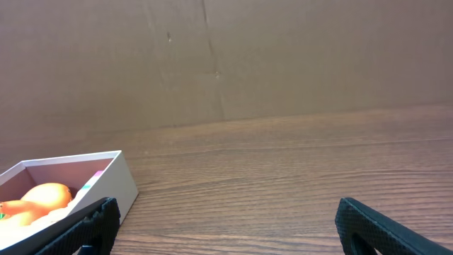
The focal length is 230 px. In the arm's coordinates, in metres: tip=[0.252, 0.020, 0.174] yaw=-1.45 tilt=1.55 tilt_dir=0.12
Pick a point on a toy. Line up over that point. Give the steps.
Toy: at (47, 197)
Where the gripper would land: below the image
Gap right in the image ≈ -0.300 m
Gap up in the image ≈ 0.199 m
Image right, in the arm's axes = (cos(yaw), sin(yaw)) = (cos(-1.45), sin(-1.45)) = (0.121, -0.993)
Image up, in the arm's axes = (-sin(yaw), cos(yaw)) = (0.993, 0.121)
Move = gap right * image right + gap up * image up = -0.300 * (0.121, -0.993) + 0.199 * (0.993, 0.121) = (0.161, 0.322) m
Target = tip + move = (0.252, 0.020) + (0.161, 0.322) = (0.413, 0.342) m
Length of the move = sqrt(0.161^2 + 0.322^2) = 0.360 m
Lined up to begin with (within 0.02 m)? 0.360 >= 0.02, so no
